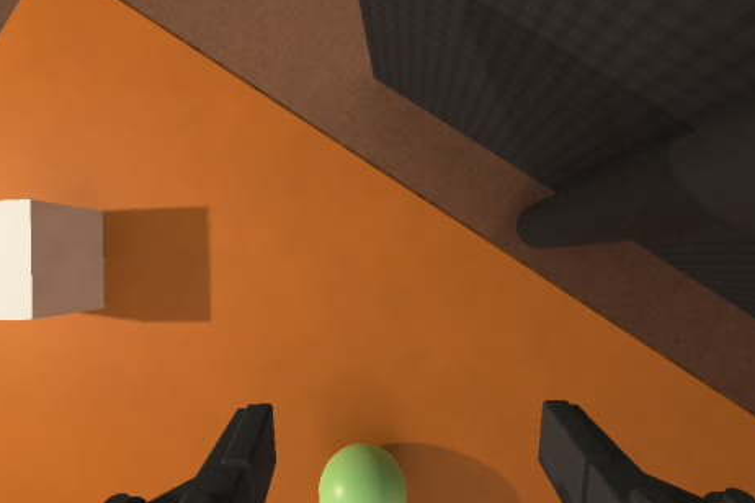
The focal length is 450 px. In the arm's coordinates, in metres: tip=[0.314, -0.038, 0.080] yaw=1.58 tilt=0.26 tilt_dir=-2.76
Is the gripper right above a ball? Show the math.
Ball: pixel (361, 492)
Spot straight below the gripper: (407, 353)
Error right in the image ≈ -0.019 m
Error up in the image ≈ -0.050 m
Image right, in the arm's axes = (cos(yaw), sin(yaw)) = (cos(1.58), sin(1.58)) = (-0.009, 1.000)
Image up, in the arm's axes = (-sin(yaw), cos(yaw)) = (-1.000, -0.009)
Move = error right · image right + error up · image up = -0.019 · (-0.009, 1.000) + (-0.050) · (-1.000, -0.009) = (0.050, -0.019) m
Target = tip + move = (0.314, -0.038) + (0.050, -0.019) = (0.364, -0.057) m
Length of the move = √(0.050² + (-0.019)²) = 0.053 m
Lined up (within 0.02 m)? 0.053 ≥ 0.02, so no
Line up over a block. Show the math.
Block: pixel (33, 260)
Spot straight below the gripper: (407, 353)
Error right in the image ≈ -0.163 m
Error up in the image ≈ 0.048 m
Image right, in the arm's axes = (cos(yaw), sin(yaw)) = (cos(1.58), sin(1.58)) = (-0.009, 1.000)
Image up, in the arm's axes = (-sin(yaw), cos(yaw)) = (-1.000, -0.009)
Move = error right · image right + error up · image up = -0.163 · (-0.009, 1.000) + 0.048 · (-1.000, -0.009) = (-0.047, -0.163) m
Target = tip + move = (0.314, -0.038) + (-0.047, -0.163) = (0.267, -0.201) m
Length of the move = √((-0.047)² + (-0.163)²) = 0.170 m
Already lined up (within 0.02 m)? 0.170 ≥ 0.02, so no
